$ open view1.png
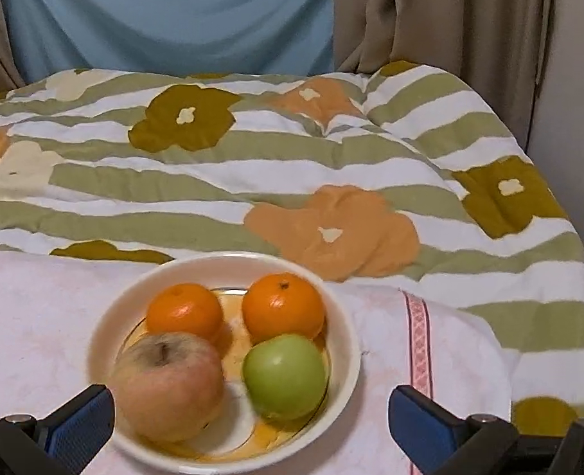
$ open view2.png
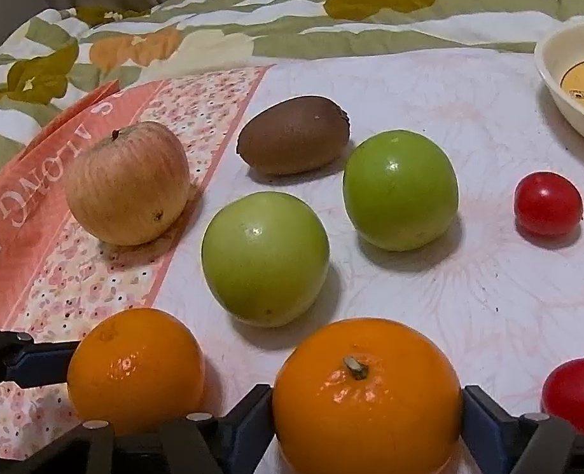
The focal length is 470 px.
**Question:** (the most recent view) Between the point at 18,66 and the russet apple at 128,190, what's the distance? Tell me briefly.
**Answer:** 112.2 cm or so.

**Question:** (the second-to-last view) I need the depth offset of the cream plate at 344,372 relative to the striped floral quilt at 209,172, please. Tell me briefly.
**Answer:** Approximately -57.9 cm.

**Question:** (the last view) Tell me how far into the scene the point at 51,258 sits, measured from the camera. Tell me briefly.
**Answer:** About 29.2 cm.

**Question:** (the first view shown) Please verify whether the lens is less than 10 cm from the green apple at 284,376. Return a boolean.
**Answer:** False

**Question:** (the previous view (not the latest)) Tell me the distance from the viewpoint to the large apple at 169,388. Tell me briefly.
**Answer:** Around 25.9 cm.

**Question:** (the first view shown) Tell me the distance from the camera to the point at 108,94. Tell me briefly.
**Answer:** About 115.5 cm from the camera.

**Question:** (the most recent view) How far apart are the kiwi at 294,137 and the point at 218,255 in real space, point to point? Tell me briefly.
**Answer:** 10.0 cm

